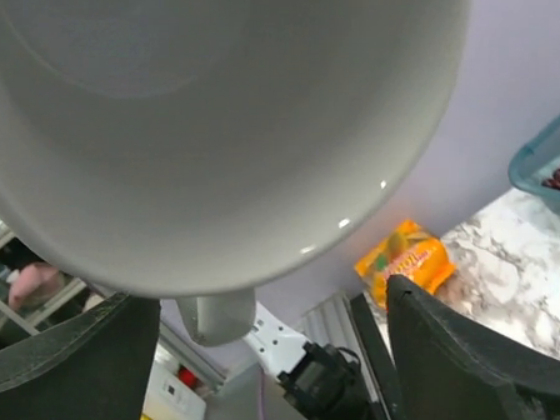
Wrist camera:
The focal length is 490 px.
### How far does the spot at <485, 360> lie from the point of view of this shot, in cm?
Approximately 8.0 cm.

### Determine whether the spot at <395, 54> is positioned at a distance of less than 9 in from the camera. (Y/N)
Y.

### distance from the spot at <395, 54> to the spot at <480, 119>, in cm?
Approximately 79.1 cm.

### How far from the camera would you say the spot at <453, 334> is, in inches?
Approximately 3.7 in.

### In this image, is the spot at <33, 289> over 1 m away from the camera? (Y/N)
Y.

